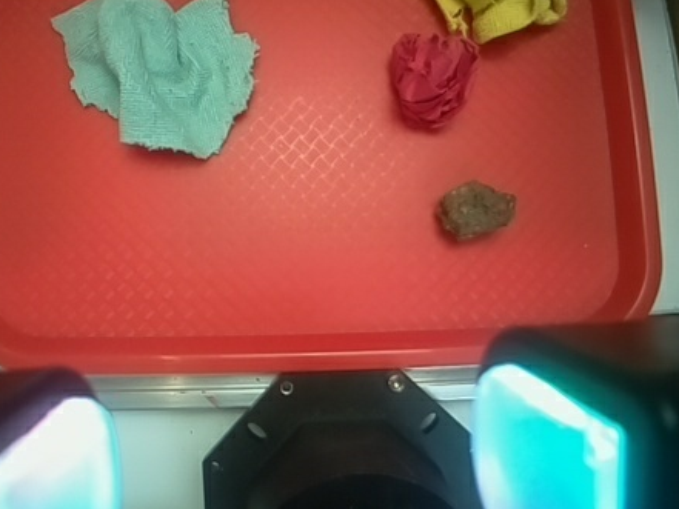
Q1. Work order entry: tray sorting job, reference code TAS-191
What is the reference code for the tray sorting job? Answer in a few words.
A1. TAS-191

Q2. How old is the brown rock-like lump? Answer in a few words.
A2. Can't tell from the photo.

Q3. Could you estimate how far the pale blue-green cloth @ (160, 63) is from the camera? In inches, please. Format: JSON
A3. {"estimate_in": 11.2}

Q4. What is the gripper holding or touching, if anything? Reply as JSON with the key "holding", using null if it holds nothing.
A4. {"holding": null}

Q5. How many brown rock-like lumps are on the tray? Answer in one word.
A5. One

